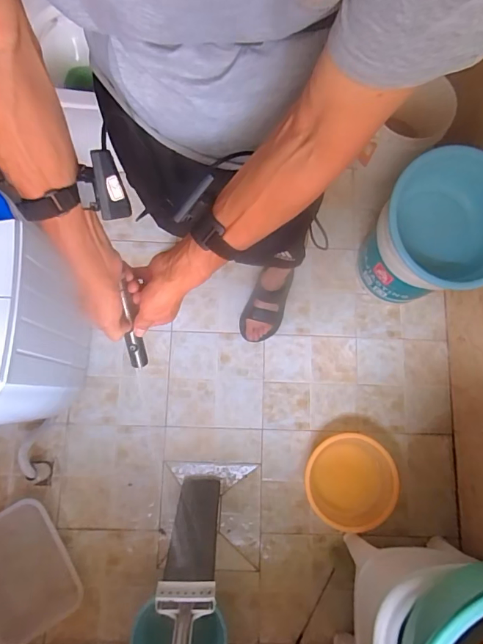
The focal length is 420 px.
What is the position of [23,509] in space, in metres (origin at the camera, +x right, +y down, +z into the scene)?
(-0.588, 0.505, 1.142)

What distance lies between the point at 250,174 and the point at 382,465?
105.2 cm

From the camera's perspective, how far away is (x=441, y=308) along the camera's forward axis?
1374mm

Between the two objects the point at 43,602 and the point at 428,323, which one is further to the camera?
the point at 428,323

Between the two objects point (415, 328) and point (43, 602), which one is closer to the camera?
point (43, 602)

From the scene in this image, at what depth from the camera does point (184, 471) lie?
1.251 metres

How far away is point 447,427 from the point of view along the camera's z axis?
1278 mm

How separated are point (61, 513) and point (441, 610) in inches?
37.57

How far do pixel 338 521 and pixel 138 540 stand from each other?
0.558 m

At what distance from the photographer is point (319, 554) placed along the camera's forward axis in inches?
47.77

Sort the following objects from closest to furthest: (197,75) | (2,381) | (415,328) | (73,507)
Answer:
(197,75) → (2,381) → (73,507) → (415,328)

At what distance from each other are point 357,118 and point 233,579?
1.257 meters

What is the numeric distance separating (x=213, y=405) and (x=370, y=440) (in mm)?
480

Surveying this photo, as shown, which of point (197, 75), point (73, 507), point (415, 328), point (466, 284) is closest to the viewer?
point (197, 75)

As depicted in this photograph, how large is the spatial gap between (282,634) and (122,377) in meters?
0.848

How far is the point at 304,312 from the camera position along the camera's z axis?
138.6cm

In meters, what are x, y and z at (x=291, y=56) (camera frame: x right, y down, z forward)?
(0.048, -0.256, 0.408)

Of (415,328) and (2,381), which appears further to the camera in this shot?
(415,328)

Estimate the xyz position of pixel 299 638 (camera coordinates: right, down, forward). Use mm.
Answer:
(159, 862, 1155)

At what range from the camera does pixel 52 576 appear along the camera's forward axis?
1.090 meters

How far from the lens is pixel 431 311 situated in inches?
54.76

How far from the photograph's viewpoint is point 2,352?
30.57 inches

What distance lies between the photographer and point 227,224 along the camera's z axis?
44.5 cm
